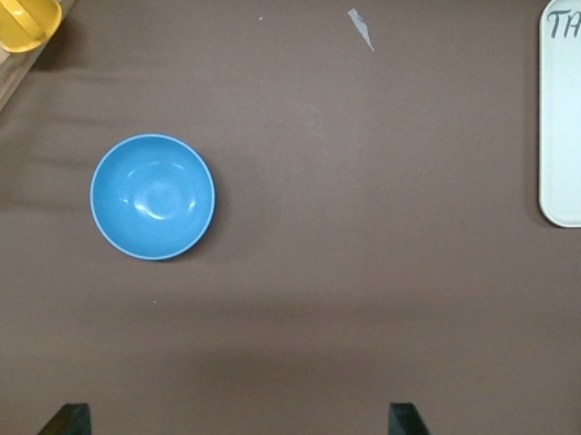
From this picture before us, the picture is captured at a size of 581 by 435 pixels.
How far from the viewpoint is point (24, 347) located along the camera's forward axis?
58.3cm

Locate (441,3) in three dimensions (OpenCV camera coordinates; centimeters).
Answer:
(17.0, -24.2, 57.5)

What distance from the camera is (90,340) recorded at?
0.584m

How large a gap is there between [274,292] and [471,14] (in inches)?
15.23

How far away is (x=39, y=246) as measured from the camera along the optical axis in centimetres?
58.0

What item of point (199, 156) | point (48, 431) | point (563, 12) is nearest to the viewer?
point (48, 431)

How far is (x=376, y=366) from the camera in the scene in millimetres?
587

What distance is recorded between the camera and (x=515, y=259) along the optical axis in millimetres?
585

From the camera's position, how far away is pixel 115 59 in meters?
0.573

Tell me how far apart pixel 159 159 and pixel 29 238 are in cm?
18.6

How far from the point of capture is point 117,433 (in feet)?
1.926

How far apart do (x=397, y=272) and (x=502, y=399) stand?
19.4cm

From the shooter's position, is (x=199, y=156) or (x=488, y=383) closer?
(x=199, y=156)

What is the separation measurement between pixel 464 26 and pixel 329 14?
15.3 cm

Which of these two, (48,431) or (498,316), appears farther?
(498,316)

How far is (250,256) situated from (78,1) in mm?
354

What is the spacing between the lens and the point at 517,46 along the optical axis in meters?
0.577

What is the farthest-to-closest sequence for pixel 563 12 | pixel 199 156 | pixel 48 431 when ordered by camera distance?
pixel 563 12 > pixel 199 156 > pixel 48 431

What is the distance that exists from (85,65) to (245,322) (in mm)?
351

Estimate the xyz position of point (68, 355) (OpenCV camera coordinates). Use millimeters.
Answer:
(-264, 164, 584)

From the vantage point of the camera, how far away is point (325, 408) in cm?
58.8

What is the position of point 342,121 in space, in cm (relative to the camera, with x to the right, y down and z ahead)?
(5.9, -11.0, 57.8)
